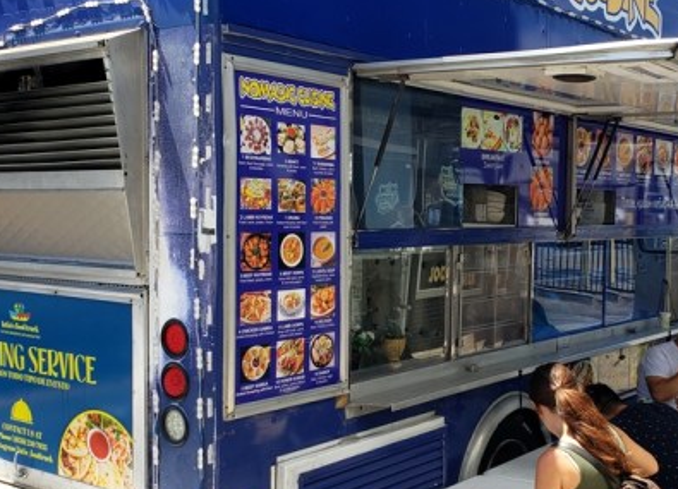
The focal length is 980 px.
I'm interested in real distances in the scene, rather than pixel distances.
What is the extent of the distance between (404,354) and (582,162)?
1859mm

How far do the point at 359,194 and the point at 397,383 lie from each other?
83cm

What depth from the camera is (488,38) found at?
4646 millimetres

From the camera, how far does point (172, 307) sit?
3.36 meters

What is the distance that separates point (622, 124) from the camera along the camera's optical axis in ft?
19.0

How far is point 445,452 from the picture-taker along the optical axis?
4327 mm

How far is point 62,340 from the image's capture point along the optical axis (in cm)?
381

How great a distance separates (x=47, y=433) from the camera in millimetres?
3897

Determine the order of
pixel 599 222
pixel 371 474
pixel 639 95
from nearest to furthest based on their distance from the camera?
pixel 371 474, pixel 639 95, pixel 599 222

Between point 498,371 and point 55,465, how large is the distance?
2019 mm

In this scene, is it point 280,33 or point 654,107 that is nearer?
point 280,33

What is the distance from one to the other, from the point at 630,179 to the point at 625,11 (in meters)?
1.05

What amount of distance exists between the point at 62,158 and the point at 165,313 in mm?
714

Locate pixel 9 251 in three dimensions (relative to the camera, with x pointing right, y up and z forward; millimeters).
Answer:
(-1298, -29, 4015)

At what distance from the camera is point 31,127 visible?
372cm

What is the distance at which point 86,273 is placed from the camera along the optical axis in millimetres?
3666

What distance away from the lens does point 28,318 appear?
394 centimetres

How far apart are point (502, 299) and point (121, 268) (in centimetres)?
212

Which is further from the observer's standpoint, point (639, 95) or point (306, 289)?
point (639, 95)

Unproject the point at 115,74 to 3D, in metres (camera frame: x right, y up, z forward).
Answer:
(-0.74, 0.57, 3.35)

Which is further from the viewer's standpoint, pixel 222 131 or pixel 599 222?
pixel 599 222

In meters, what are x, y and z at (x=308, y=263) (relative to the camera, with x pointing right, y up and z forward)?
(-0.11, -0.07, 3.63)

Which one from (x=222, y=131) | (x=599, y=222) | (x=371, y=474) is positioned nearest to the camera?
(x=222, y=131)
